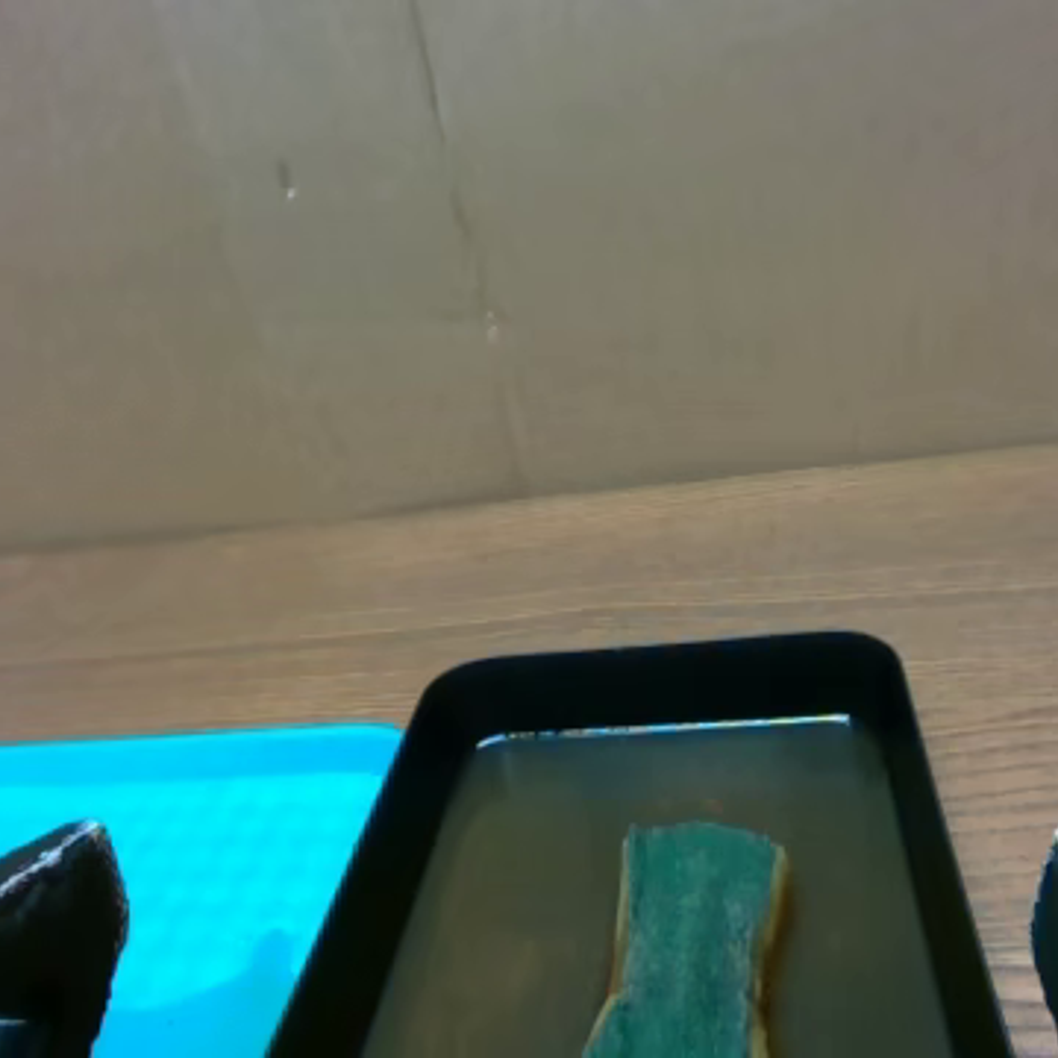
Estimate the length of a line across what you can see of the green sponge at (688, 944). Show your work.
Actual size ≈ 4.3 cm
Opposite edges: (617, 936), (766, 954)
Apparent size = sqrt((766 - 617)^2 + (954 - 936)^2) = 150 px
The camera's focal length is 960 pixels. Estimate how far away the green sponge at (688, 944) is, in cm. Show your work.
Depth = focal length * actual size / apparent size = 960 * 4.3 / 150 = 27.5 cm
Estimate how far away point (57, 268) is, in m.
0.63
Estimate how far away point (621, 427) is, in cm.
63.4
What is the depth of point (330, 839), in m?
0.38
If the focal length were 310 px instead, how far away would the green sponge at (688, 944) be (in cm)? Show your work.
Depth = focal length * actual size / apparent size = 310 * 4.3 / 150 = 8.9 cm
